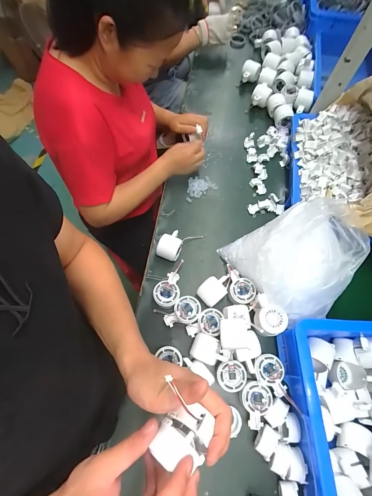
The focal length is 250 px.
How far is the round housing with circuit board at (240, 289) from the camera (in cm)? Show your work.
Edge pixels: (228, 291), (256, 291)
Real size ≈ 6.5 cm
Size in the image = 256 − 228 = 28 px
Distance = focal length × real size ÷ size in the image = 250 × 6.5 ÷ 28 = 58.0 cm
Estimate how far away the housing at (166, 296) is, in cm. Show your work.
Edge pixels: (166, 280), (166, 309)
Real size ≈ 6.7 cm
Size in the image = 309 − 280 = 29 px
Distance = focal length × real size ÷ size in the image = 250 × 6.7 ÷ 29 = 57.8 cm
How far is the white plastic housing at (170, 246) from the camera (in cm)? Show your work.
Edge pixels: (174, 230), (174, 261)
Real size ≈ 7.9 cm
Size in the image = 261 − 230 = 31 px
Distance = focal length × real size ÷ size in the image = 250 × 7.9 ÷ 31 = 63.7 cm
